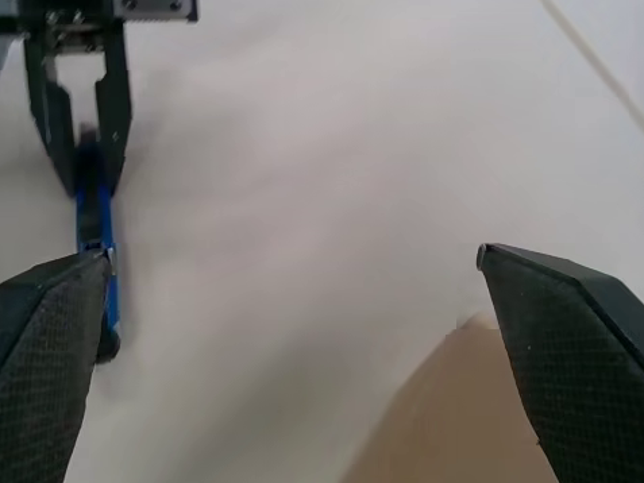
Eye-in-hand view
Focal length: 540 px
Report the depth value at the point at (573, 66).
0.375m
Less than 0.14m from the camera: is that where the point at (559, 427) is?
Yes
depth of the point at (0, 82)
0.262m
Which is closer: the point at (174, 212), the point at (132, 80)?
The point at (174, 212)
